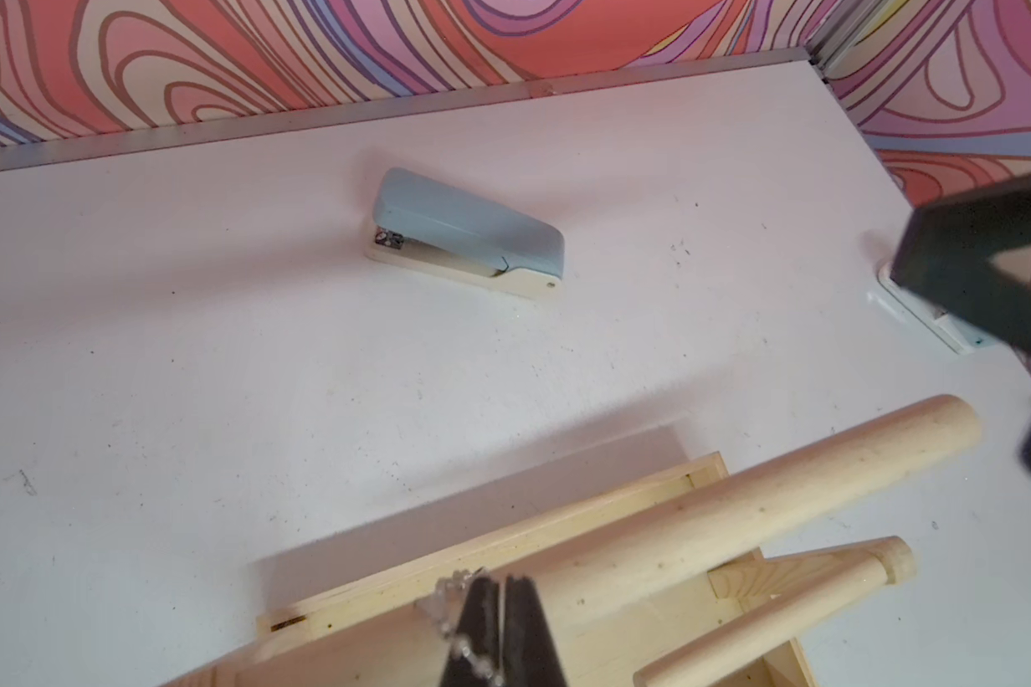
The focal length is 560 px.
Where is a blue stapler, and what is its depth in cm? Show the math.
Pixel: (464, 231)
Edge pixels: (373, 209), (564, 261)
Apparent span = √((564 − 373)² + (261 − 209)²) = 198 px
Actual span ≈ 14.4 cm
Distance from the camera = focal length × actual span / apparent span = 560 × 14.4 / 198 = 40.7 cm
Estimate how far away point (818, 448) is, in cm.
16.7
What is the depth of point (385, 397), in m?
0.389
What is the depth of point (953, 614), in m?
0.423
